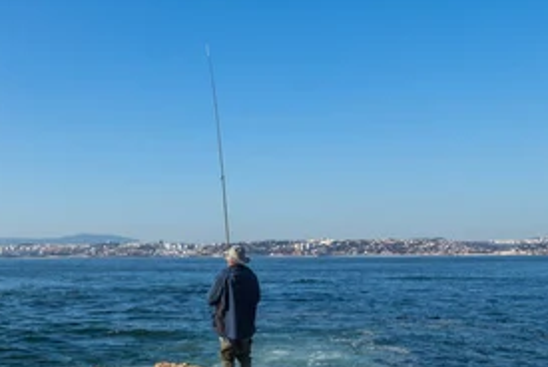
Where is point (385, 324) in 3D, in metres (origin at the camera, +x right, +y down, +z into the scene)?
(4.85, 6.34, 27.34)

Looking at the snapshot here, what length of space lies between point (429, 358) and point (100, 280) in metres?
50.2

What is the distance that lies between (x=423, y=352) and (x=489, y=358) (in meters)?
1.91

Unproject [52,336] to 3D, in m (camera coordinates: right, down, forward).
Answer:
(-8.67, 6.00, 22.29)

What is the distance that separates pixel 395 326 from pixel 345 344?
586cm

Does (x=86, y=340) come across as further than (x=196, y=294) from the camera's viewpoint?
No

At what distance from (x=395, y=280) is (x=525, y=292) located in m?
18.7

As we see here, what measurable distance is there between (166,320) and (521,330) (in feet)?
49.4

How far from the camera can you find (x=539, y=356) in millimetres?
19630

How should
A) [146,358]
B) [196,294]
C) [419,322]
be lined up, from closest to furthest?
1. [146,358]
2. [419,322]
3. [196,294]

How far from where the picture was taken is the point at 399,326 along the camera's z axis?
87.4ft

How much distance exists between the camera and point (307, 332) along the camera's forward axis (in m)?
24.4

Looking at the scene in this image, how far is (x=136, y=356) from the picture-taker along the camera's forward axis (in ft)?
61.6

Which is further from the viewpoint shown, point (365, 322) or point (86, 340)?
point (365, 322)

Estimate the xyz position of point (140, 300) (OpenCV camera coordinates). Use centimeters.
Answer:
(-883, 775, 3854)

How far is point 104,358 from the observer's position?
722 inches

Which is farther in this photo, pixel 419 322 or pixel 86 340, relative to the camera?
pixel 419 322

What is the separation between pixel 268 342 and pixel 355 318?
30.9 ft

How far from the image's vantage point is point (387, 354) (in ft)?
64.2

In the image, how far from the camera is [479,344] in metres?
21.8

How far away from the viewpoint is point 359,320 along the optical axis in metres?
29.0

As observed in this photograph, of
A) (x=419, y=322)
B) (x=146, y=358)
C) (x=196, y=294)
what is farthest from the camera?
(x=196, y=294)

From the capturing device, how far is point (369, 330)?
25339mm
